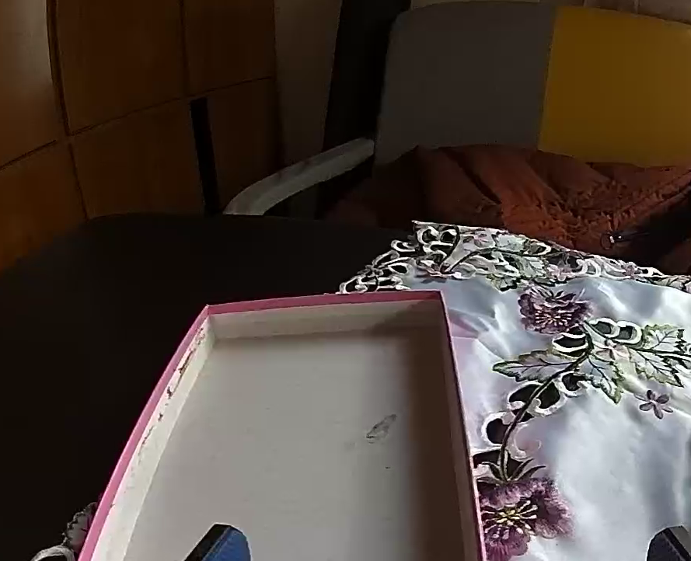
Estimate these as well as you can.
The box at x=327, y=467 is at a depth of 24.6 centimetres.
Of the two, point x=613, y=287 and point x=423, y=352, the farther is point x=613, y=287.
The camera is separated from point x=172, y=432 by 28.6 centimetres.
Of point x=215, y=538 and point x=277, y=122, the more remote from the camera is point x=277, y=122.
From where the picture was taken, point x=408, y=267 is about 44.7 centimetres away.
Point x=437, y=556 lies at roughly 18.7 centimetres from the camera.
